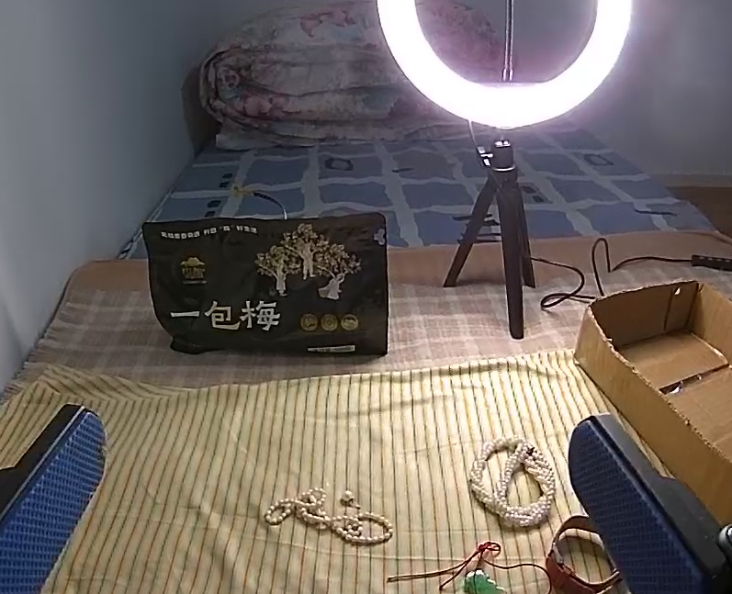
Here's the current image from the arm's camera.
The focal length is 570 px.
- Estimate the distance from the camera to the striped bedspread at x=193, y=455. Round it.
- The striped bedspread at x=193, y=455 sits about 0.45 metres away.
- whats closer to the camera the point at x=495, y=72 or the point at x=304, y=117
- Should be the point at x=495, y=72.
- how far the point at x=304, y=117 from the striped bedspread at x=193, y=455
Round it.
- I'd say 0.99 metres.
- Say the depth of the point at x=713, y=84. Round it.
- Maybe 1.76 metres.
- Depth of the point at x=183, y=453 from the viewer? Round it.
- Somewhere near 0.45 metres.
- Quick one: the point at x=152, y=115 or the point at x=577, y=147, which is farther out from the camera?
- The point at x=577, y=147 is further.
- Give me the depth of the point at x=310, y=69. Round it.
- Somewhere near 1.22 metres.
